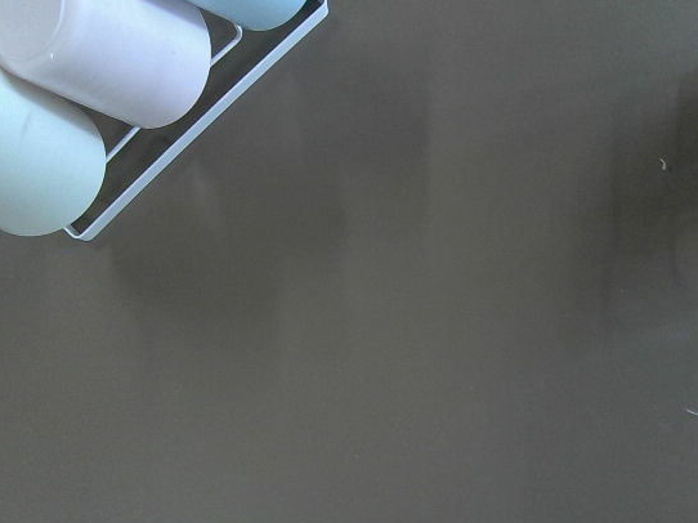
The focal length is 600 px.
> From where this photo was taken, how far away is the spot at pixel x=420, y=339?
38.9 cm
> Does the spot at pixel x=451, y=385 sit beyond the 77 cm mark from the camera? Answer yes or no.
no
> The spot at pixel x=205, y=222 is less than 80 cm from camera, true? Answer yes or no.
yes
> How far is the spot at pixel x=168, y=304 from me, looking through this camera?
39.7 cm
> Give me the depth of the spot at pixel x=12, y=496.
39.0 cm
